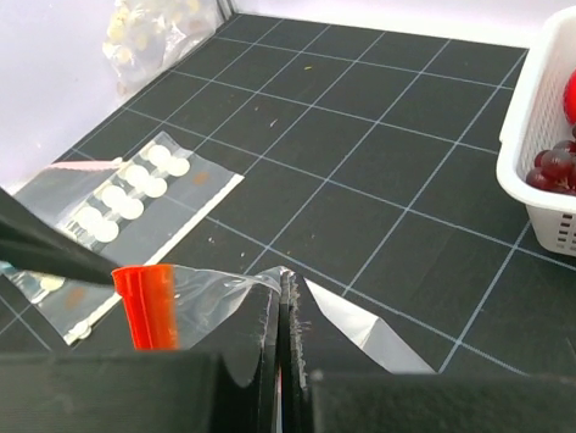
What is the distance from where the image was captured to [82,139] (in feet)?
2.489

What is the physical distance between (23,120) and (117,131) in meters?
0.142

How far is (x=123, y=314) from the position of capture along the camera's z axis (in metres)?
0.497

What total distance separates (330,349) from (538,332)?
1.142ft

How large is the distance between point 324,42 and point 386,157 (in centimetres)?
29.5

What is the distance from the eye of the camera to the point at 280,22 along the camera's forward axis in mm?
834

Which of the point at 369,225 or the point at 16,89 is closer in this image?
the point at 369,225

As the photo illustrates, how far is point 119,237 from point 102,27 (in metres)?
0.398

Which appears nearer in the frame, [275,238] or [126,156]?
[275,238]

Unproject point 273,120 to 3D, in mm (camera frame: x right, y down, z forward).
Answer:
(-20, -130, 649)

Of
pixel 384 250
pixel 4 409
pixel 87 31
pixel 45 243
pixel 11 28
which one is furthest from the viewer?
pixel 87 31

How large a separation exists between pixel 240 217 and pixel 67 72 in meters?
0.430

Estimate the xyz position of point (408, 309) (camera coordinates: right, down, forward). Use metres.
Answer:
(0.105, 0.081, 0.413)

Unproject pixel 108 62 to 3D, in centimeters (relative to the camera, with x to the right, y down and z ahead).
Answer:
(-29.9, -25.6, 80.0)

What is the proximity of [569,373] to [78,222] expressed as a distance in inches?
21.54

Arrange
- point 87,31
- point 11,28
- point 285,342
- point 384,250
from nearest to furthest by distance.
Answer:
point 285,342, point 384,250, point 11,28, point 87,31

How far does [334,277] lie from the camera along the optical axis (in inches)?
17.94

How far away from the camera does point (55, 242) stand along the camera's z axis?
198 mm

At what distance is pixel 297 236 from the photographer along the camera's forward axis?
1.652ft

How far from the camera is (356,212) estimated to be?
0.502 metres

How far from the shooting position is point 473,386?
0.107 ft

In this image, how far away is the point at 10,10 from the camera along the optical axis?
0.671 metres

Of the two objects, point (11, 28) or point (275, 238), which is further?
point (11, 28)
